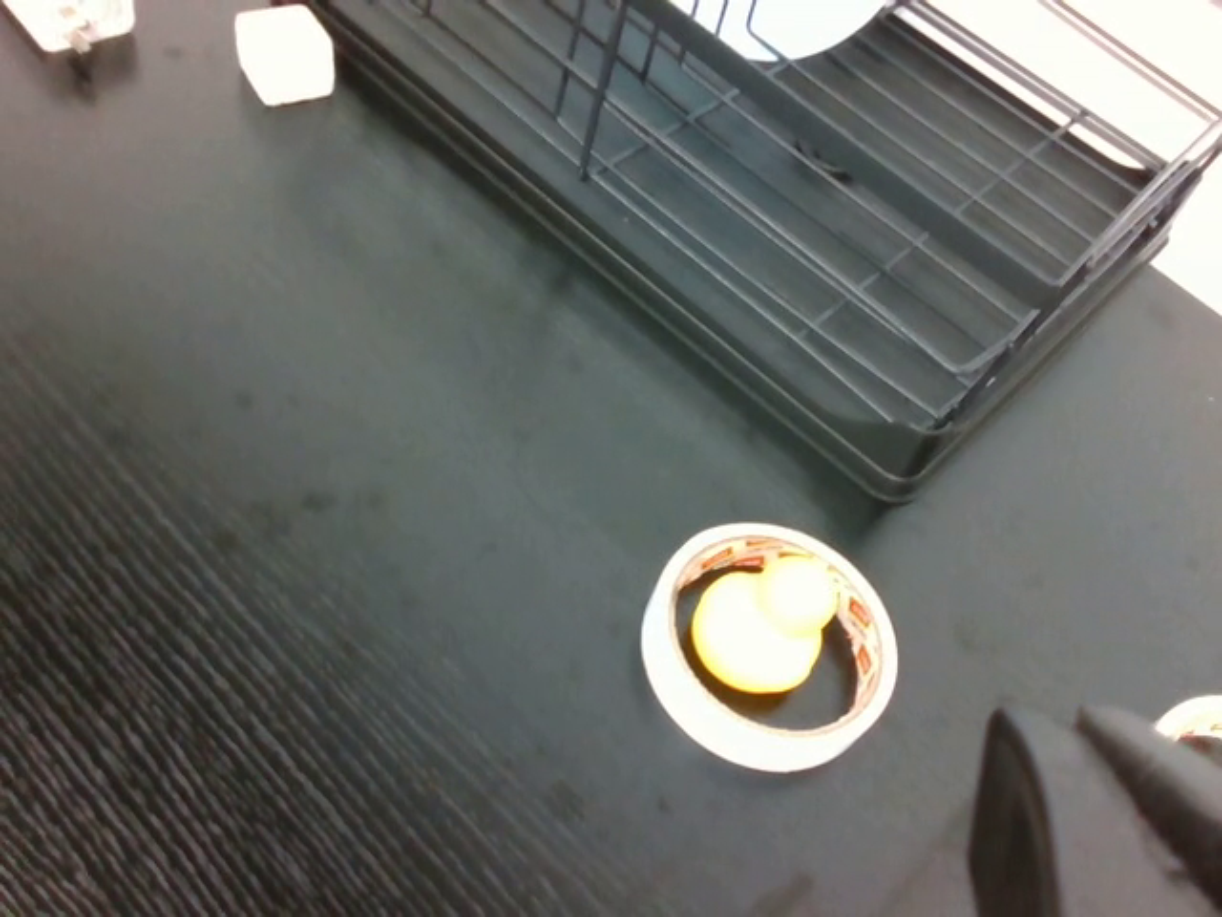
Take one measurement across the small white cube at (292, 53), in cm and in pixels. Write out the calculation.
Real span ~ 4.4 cm
Edge pixels: (237, 62), (333, 48)
Span in pixels = sqrt((333 - 237)**2 + (62 - 48)**2) = 97 px
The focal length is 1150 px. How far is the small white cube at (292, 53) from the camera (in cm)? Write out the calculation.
Distance = focal length * real span / span in pixels = 1150 * 4.4 / 97 = 52.2 cm
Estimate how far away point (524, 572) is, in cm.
43.0
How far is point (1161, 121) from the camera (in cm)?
64.9
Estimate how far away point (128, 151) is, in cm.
50.8
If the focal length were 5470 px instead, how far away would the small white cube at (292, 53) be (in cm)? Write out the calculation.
Distance = focal length * real span / span in pixels = 5470 * 4.4 / 97 = 248.1 cm
